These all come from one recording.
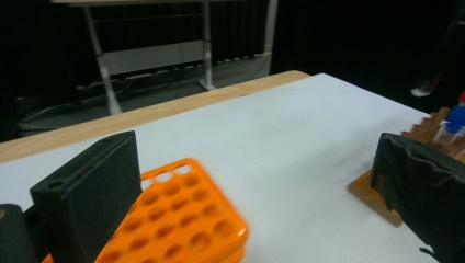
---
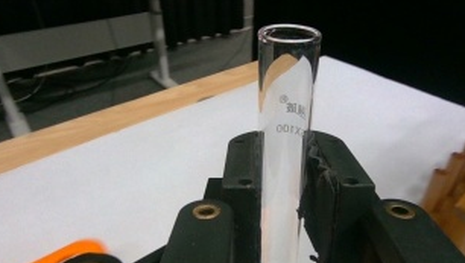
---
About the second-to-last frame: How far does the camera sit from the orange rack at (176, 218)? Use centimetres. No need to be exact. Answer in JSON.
{"answer_cm": 22}
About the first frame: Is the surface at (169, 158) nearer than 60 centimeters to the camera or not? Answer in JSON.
{"answer": true}
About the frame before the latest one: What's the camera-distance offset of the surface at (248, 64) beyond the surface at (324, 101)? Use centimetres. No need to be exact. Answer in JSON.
{"answer_cm": 201}
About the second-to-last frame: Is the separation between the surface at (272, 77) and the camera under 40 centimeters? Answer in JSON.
{"answer": false}
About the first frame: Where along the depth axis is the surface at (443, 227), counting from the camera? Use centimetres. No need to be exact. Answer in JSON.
{"answer_cm": 6}
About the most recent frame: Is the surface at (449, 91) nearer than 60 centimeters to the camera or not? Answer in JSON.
{"answer": false}
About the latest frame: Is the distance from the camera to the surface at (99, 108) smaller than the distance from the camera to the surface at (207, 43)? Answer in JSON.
{"answer": true}
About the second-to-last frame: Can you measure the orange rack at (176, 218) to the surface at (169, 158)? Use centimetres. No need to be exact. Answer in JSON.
{"answer_cm": 15}
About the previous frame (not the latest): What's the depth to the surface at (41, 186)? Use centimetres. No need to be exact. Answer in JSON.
{"answer_cm": 6}
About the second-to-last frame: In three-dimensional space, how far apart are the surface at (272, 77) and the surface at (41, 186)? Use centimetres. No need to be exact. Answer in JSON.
{"answer_cm": 67}
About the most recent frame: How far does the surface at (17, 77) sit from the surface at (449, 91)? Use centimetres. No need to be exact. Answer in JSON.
{"answer_cm": 209}
